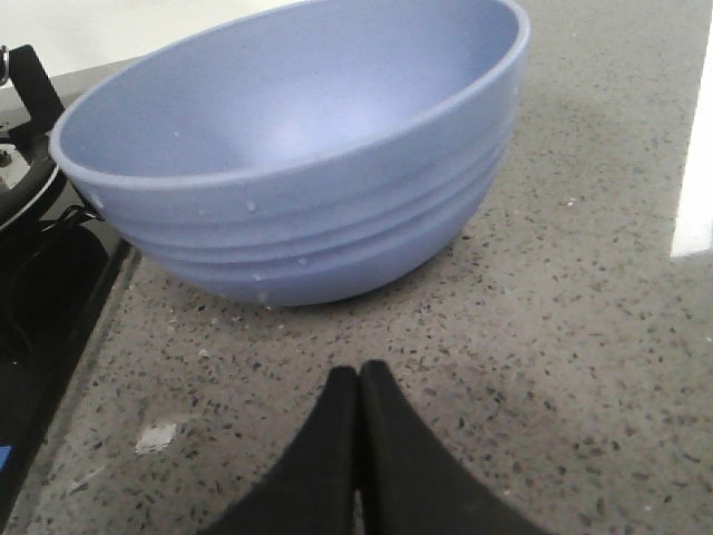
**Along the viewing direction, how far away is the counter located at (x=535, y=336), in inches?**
Around 6.5 inches

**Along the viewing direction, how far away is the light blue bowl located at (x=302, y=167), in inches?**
Around 4.6 inches

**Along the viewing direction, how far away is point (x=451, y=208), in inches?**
Around 5.8 inches

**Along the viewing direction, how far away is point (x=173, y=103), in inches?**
Around 8.8 inches

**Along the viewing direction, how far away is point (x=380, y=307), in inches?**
Around 7.3 inches

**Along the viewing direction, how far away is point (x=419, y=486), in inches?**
Around 2.8 inches

